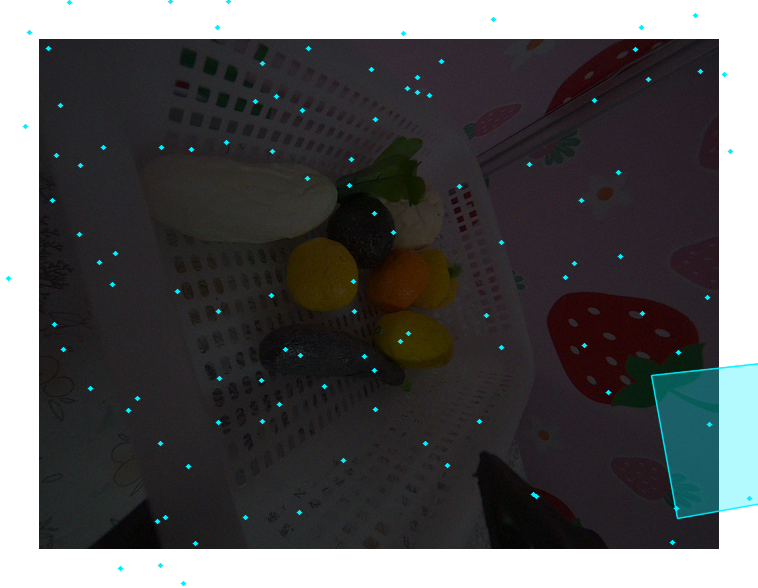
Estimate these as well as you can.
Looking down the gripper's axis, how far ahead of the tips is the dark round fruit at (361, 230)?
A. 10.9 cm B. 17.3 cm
B.
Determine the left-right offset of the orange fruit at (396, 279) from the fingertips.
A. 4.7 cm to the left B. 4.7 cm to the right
B.
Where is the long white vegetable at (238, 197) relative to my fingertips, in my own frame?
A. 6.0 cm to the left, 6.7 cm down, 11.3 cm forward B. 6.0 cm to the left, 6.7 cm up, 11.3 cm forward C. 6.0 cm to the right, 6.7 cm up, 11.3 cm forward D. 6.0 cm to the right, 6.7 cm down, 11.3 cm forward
B.
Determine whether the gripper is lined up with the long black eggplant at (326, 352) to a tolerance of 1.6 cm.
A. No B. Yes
A.
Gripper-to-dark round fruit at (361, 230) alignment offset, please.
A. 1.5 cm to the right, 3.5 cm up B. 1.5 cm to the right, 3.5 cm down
A.
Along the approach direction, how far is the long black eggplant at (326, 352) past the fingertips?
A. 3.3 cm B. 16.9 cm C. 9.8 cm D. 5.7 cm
C.
